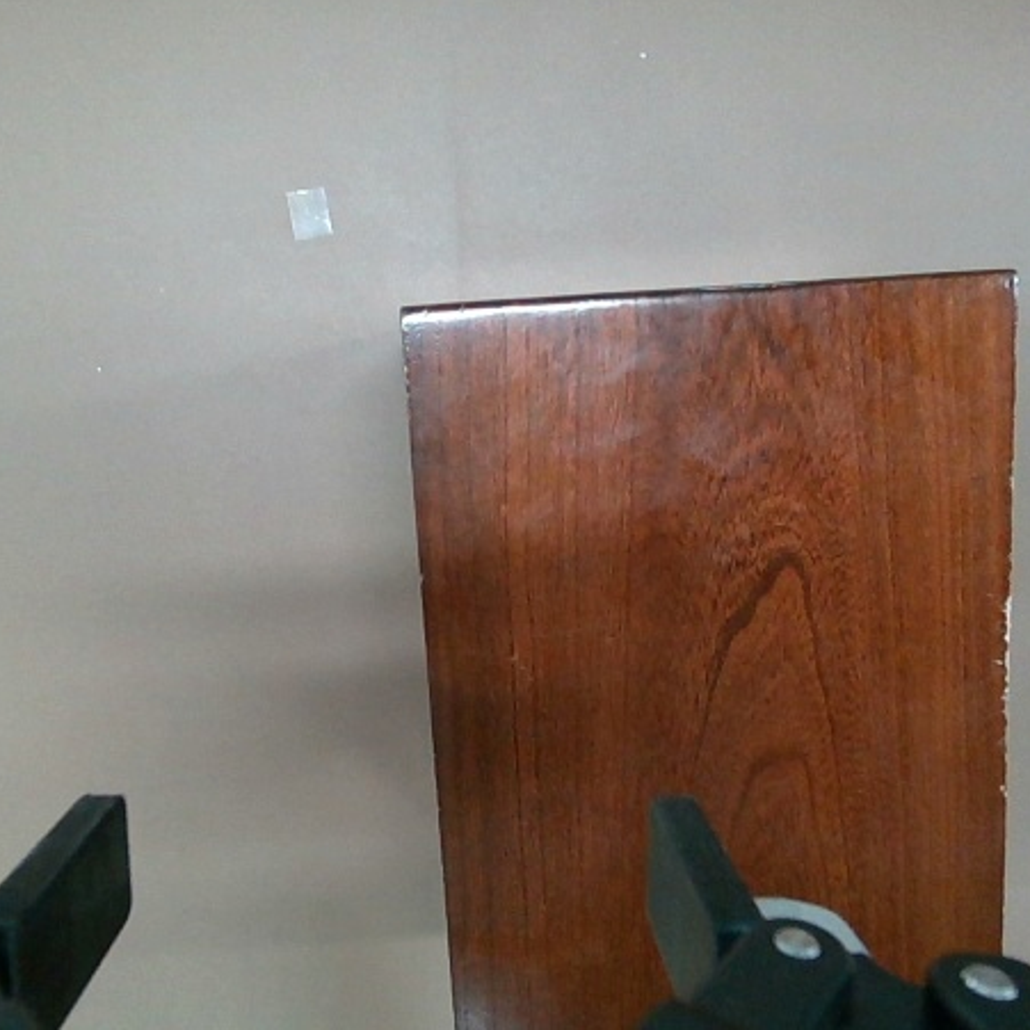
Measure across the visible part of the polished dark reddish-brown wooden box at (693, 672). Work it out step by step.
True size ≈ 25.2 cm
Edge pixels: (431, 693), (1004, 649)
Size in pixels = √((1004 - 431)² + (693 - 649)²) = 575 px
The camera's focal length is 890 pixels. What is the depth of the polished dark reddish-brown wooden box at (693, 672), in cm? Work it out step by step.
Depth = focal length · true size / size in pixels = 890 · 25.2 / 575 = 39.0 cm
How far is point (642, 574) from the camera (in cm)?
37.5
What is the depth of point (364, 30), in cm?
54.0
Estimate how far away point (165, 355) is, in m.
0.56
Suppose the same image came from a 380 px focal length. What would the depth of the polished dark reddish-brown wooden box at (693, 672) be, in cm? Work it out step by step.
Depth = focal length · true size / size in pixels = 380 · 25.2 / 575 = 16.7 cm
